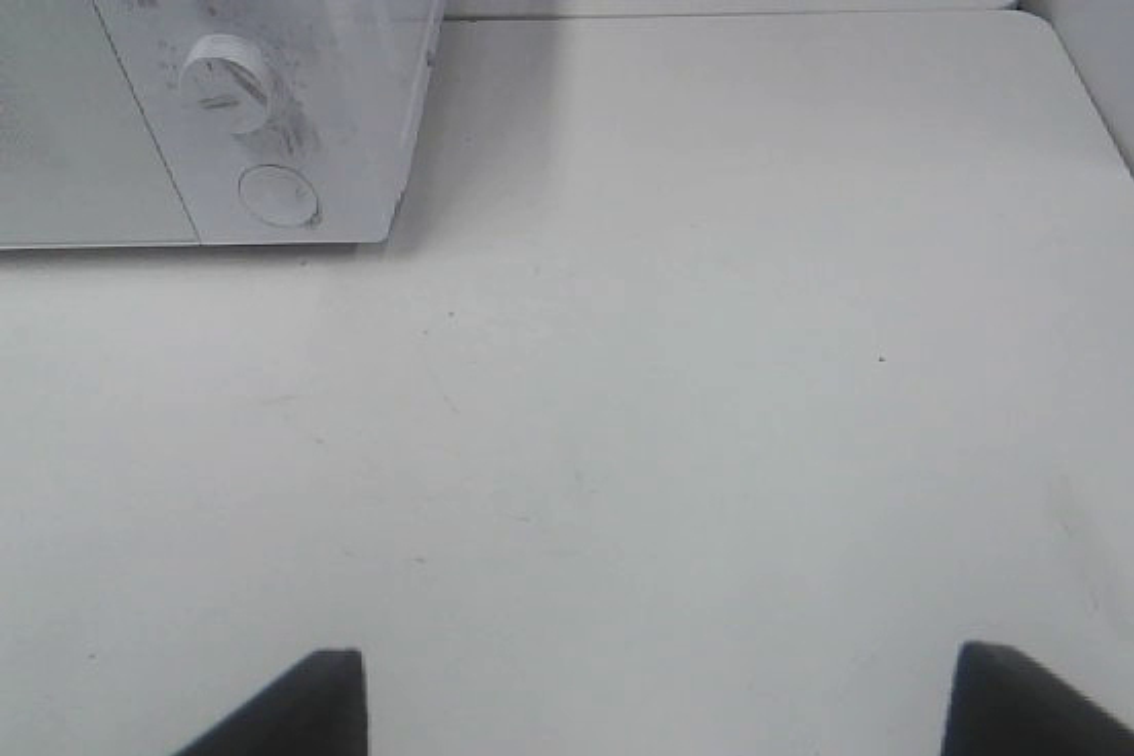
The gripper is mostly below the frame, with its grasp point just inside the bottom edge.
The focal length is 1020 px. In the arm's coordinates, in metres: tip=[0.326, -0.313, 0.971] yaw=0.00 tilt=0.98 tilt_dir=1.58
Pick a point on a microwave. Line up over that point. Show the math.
Microwave: at (206, 114)
Going straight down, the gripper lands: below the image
Gap right in the image ≈ -0.186 m
Gap up in the image ≈ 0.327 m
Image right, in the arm's axes = (cos(yaw), sin(yaw)) = (cos(0.00), sin(0.00)) = (1.000, 0.000)
Image up, in the arm's axes = (-sin(yaw), cos(yaw)) = (0.000, 1.000)
Move = gap right × image right + gap up × image up = -0.186 × (1.000, 0.000) + 0.327 × (0.000, 1.000) = (-0.186, 0.327) m
New position = tip + move = (0.326, -0.313) + (-0.186, 0.327) = (0.140, 0.014) m
Distance to move = √((-0.186)² + 0.327²) = 0.376 m
Lined up to begin with (within 0.02 m)? 0.376 ≥ 0.02, so no
